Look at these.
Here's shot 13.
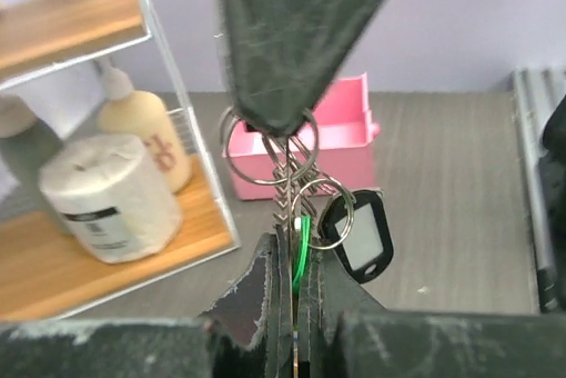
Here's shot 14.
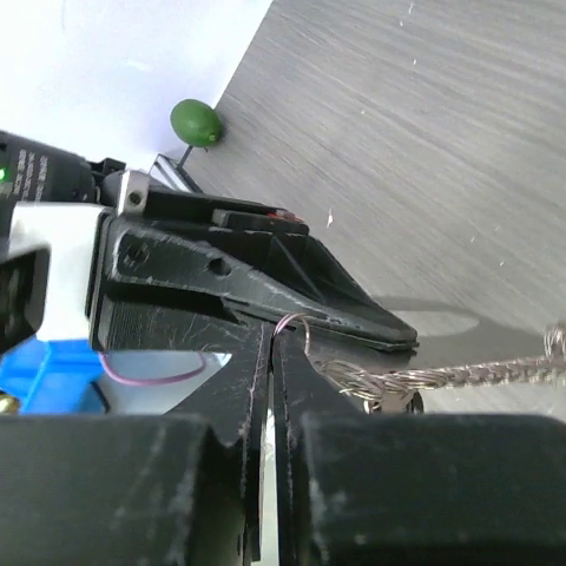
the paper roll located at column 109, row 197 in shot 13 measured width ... 11.0 cm.
